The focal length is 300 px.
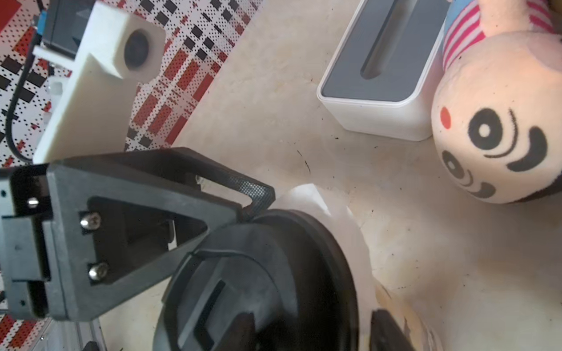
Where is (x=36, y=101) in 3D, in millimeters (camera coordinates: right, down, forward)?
(-431, -125, 576)

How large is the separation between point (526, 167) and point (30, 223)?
0.251 metres

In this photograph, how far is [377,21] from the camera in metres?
0.313

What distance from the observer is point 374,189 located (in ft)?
0.983

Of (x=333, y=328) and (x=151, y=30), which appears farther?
(x=151, y=30)

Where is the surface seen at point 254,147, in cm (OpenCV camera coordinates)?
(-3.7, -3.9, 45.5)

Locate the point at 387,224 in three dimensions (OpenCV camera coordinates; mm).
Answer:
(102, 43, 276)

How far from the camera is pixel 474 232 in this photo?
0.226 m

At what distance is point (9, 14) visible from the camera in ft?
1.726

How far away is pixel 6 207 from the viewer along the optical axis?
0.139 metres

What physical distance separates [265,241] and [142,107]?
66.1 cm

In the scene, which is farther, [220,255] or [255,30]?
[255,30]

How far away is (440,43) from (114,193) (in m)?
0.265

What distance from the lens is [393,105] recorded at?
25.9cm

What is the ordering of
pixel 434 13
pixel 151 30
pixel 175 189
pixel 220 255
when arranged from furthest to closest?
pixel 434 13
pixel 151 30
pixel 175 189
pixel 220 255

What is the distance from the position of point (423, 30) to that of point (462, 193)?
14.6 cm

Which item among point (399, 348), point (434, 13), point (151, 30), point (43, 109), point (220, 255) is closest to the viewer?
point (399, 348)

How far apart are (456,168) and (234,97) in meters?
0.441

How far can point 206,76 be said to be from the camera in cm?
72.5

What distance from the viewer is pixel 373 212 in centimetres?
29.0

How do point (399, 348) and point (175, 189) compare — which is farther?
point (175, 189)

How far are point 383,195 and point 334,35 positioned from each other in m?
0.267

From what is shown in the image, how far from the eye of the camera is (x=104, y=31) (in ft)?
0.497
